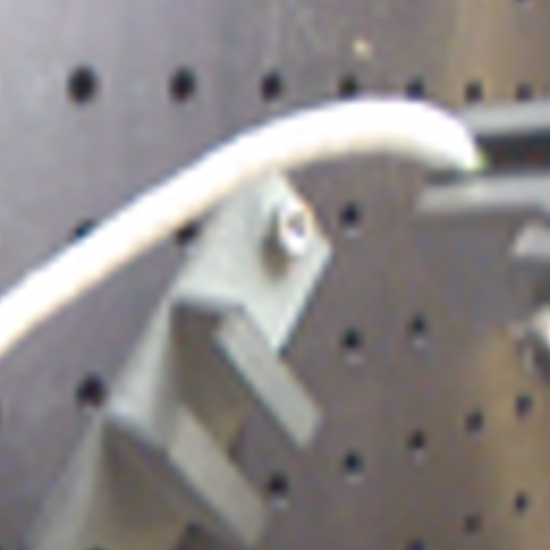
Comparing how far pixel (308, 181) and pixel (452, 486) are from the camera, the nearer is pixel (308, 181).
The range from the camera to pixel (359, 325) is 23.6 centimetres.
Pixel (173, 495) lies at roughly 19.0 centimetres from the camera.
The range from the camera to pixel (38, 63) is 17.7 centimetres.
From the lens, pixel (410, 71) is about 24.1 centimetres away.
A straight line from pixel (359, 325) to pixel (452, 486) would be 5.6 centimetres long.
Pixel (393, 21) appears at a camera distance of 23.6 centimetres.
